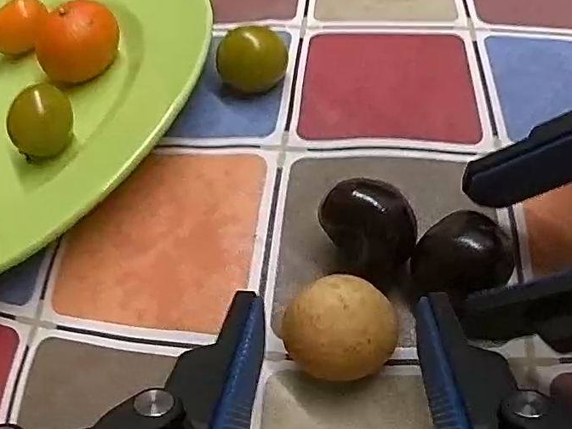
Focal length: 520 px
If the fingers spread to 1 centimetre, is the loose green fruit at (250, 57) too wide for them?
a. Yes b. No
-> a
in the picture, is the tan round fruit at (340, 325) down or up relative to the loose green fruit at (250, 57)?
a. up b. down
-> b
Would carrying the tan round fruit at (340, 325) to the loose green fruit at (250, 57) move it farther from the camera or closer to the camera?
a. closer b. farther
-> b
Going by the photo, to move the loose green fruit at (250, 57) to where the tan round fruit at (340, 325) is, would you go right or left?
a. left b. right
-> b
